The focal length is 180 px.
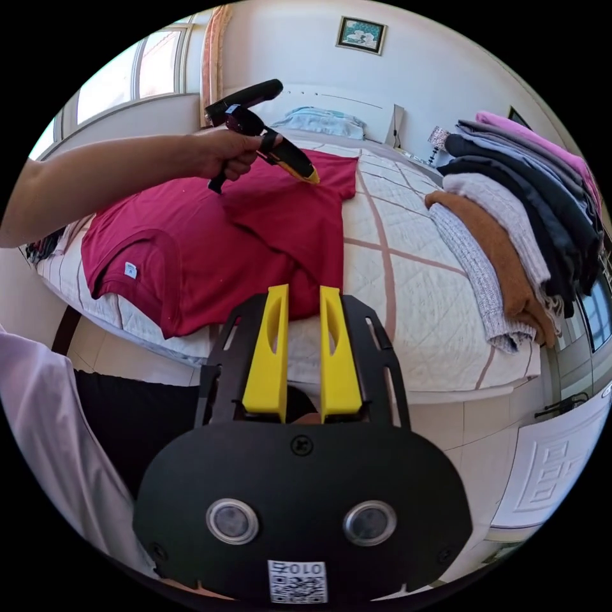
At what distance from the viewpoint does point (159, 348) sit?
0.224m

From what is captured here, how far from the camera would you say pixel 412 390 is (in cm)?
20.5

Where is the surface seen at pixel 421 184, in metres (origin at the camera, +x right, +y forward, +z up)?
(0.465, 0.529, 0.520)

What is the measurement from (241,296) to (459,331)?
0.282 m

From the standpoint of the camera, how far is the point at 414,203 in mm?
381

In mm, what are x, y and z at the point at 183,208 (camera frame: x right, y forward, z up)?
(-219, 241, 184)

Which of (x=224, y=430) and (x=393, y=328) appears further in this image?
(x=393, y=328)

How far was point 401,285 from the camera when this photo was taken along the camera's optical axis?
211mm

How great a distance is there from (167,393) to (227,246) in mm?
222

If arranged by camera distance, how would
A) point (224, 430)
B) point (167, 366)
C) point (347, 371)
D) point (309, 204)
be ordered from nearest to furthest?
point (224, 430) → point (347, 371) → point (309, 204) → point (167, 366)

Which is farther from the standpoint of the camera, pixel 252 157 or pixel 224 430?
pixel 252 157

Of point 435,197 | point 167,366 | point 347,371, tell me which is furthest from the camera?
point 167,366

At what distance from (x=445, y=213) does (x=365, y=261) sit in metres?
0.285

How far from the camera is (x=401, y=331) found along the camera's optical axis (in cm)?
18.9

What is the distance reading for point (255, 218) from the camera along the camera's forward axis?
228 millimetres

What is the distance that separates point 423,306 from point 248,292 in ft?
0.696

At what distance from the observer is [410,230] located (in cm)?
28.6

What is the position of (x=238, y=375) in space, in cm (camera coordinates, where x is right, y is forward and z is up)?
(-2.8, 6.9, -2.6)

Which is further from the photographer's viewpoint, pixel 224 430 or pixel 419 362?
pixel 419 362

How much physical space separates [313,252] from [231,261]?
98 mm

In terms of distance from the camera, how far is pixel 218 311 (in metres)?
0.181

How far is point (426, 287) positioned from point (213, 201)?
0.367 meters

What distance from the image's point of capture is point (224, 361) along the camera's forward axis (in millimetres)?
73
